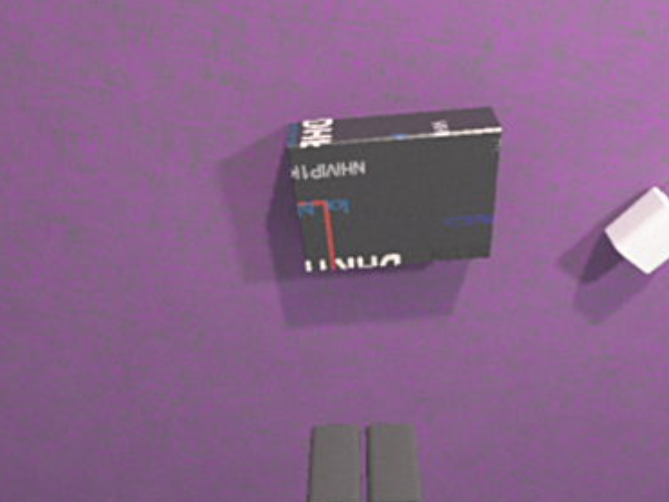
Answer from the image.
can u tell if the plug is left or right of gripper
=> Right, judging by the image.
Does the hand's line of travel pass the box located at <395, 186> at a distance of 0.9 inches or less?
=> No.
How far do the fingertips need to slide left or right to match up with point <137, 62>? Use inches. Roughly is fine.
=> That's 4 inches left.
Give me the depth of the plug. Use inches. Roughly is fine.
=> Maybe 13 inches.
What's the forward offset of the box from the fingertips along the tool axis? Use inches. Roughly is fine.
=> It's 8 inches.
How much left-right adjustment before the fingers are lined up with point <26, 204>? Use inches. Roughly is fine.
=> Roughly 7 inches left for point <26, 204>.
Say whether point <54, 114> is less than 5.6 inches from the pincer tips.
=> No.
